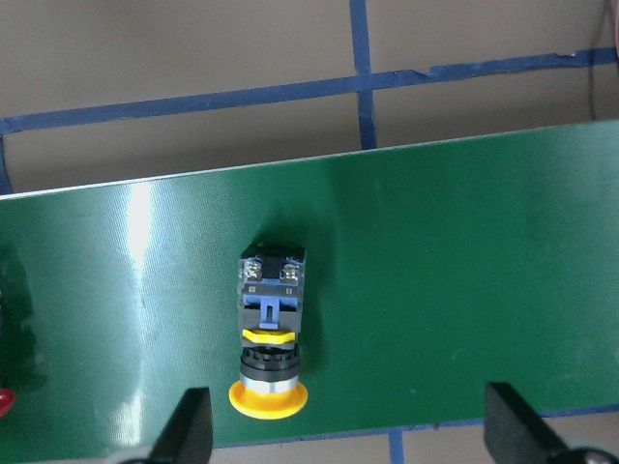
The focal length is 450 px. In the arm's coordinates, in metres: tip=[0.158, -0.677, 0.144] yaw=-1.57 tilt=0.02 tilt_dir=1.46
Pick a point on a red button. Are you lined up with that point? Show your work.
Red button: pixel (7, 396)
Going straight down, the gripper lands at: (337, 326)
Offset right in the image: about -0.177 m
Offset up in the image: about -0.033 m
Image right, in the arm's axes = (cos(yaw), sin(yaw)) = (cos(-1.57), sin(-1.57)) = (0.001, -1.000)
Image up, in the arm's axes = (-sin(yaw), cos(yaw)) = (1.000, 0.001)
Move = offset right * image right + offset up * image up = -0.177 * (0.001, -1.000) + (-0.033) * (1.000, 0.001) = (-0.033, 0.177) m
Target = tip + move = (0.158, -0.677) + (-0.033, 0.177) = (0.125, -0.500) m
Length of the move = sqrt((-0.033)^2 + 0.177^2) = 0.180 m
Lined up (within 0.02 m)? 0.180 >= 0.02, so no
